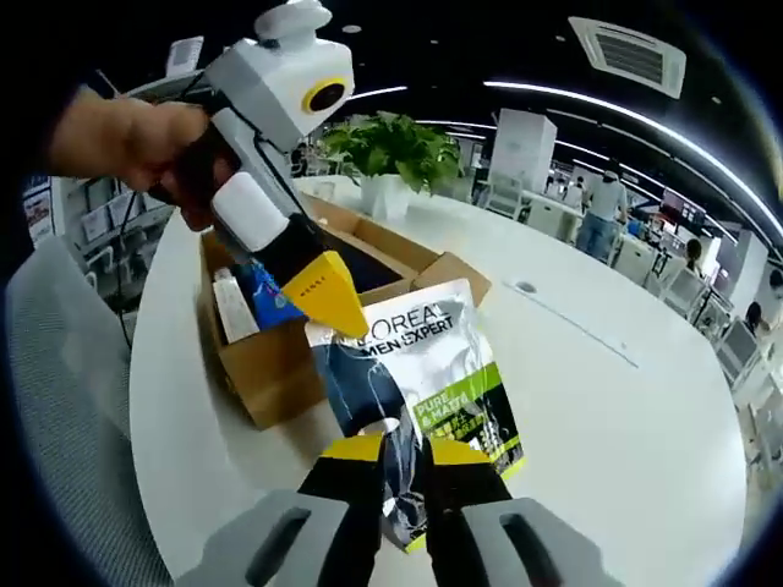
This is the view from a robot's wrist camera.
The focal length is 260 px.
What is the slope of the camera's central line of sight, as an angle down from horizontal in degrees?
31
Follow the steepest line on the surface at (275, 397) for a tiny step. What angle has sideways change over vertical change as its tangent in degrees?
1
